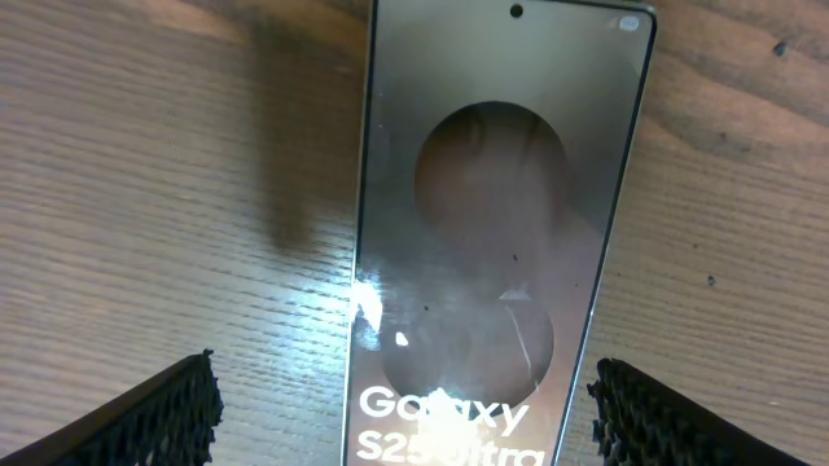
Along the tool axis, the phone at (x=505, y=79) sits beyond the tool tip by 5.0 centimetres.
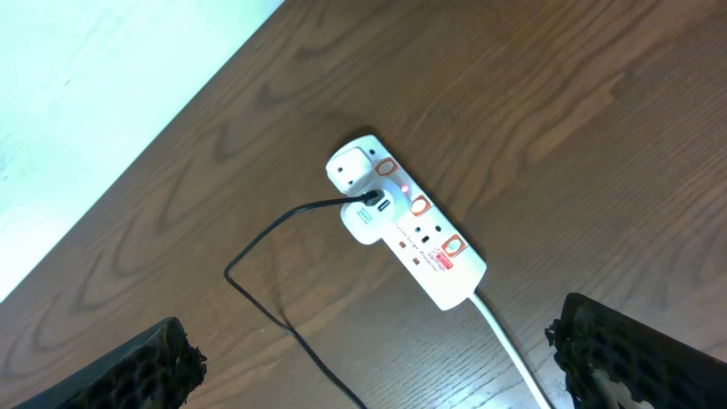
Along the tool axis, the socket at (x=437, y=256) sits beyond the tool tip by 25.4 centimetres.
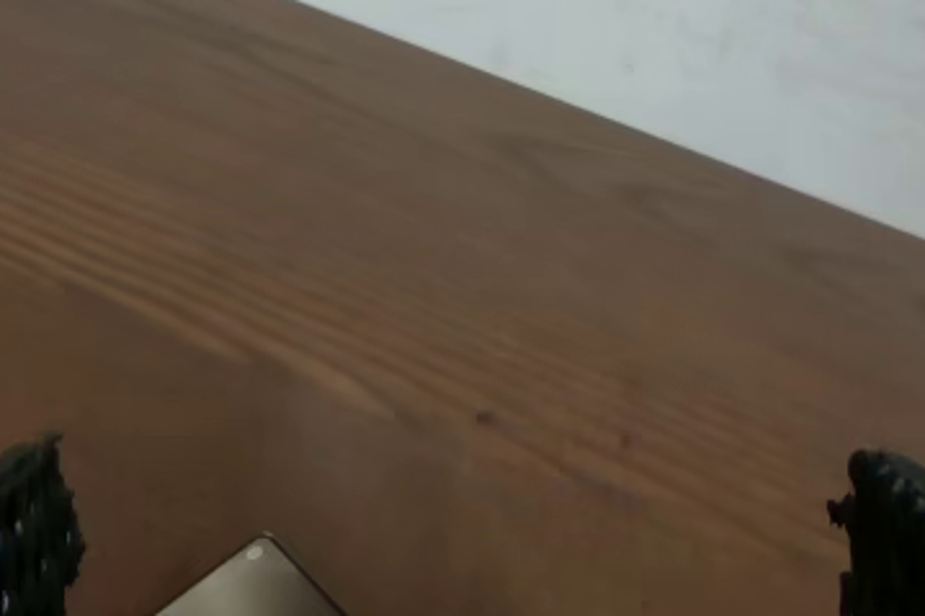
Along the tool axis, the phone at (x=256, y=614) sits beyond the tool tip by 9.3 centimetres.
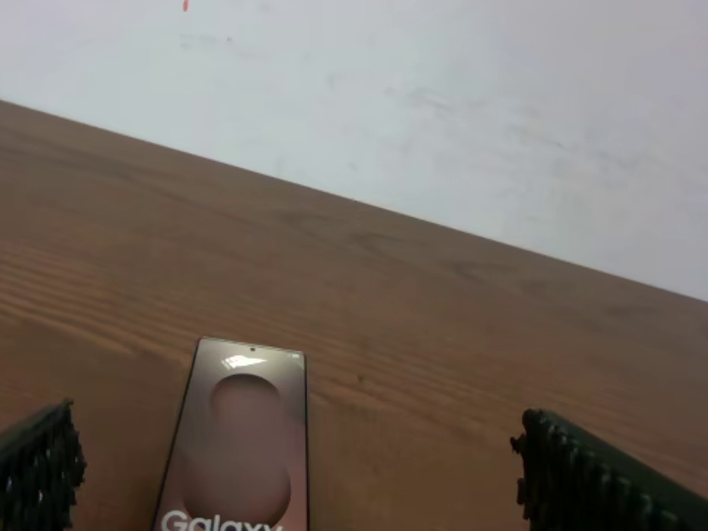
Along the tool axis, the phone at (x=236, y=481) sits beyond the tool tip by 10.3 centimetres.
